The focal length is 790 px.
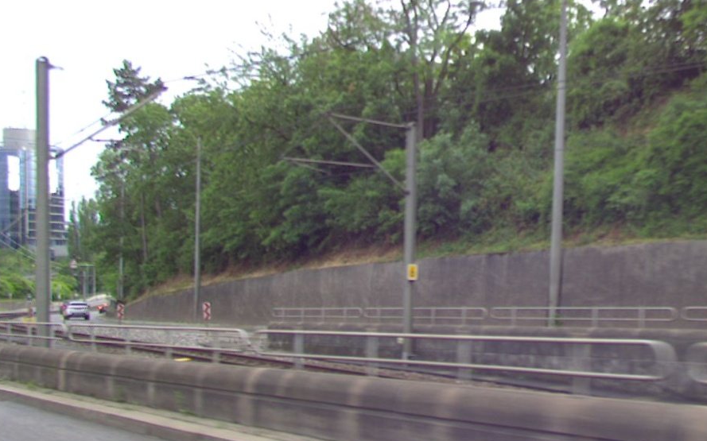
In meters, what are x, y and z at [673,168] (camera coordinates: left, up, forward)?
(-10.71, 1.75, 25.58)

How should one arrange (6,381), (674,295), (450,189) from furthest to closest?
(450,189), (674,295), (6,381)

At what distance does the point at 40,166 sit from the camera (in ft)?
50.8

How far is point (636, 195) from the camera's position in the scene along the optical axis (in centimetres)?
2733

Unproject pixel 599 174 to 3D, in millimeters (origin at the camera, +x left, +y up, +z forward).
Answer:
(-9409, 1765, 29565)

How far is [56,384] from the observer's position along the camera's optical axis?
12.9m

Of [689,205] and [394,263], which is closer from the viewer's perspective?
[689,205]

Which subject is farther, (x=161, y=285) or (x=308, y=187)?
(x=161, y=285)

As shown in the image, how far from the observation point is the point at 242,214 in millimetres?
53608

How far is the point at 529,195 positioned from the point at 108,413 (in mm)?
23789

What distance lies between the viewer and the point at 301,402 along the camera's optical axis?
25.9 feet

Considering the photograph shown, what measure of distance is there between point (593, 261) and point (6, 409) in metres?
18.8

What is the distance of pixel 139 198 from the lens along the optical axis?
249 feet

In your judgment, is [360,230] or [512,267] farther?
[360,230]

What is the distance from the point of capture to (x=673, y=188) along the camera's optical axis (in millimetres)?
25464

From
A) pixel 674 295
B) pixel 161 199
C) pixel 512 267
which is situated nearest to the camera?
pixel 674 295

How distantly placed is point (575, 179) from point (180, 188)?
1474 inches

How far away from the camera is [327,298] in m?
39.4

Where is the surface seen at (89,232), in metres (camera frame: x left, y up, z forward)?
(22.21, -1.18, 73.29)

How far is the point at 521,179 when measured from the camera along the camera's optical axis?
32.9 m

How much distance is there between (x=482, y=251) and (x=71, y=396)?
859 inches

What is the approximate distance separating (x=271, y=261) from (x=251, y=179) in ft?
16.0

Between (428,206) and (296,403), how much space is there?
27258 millimetres
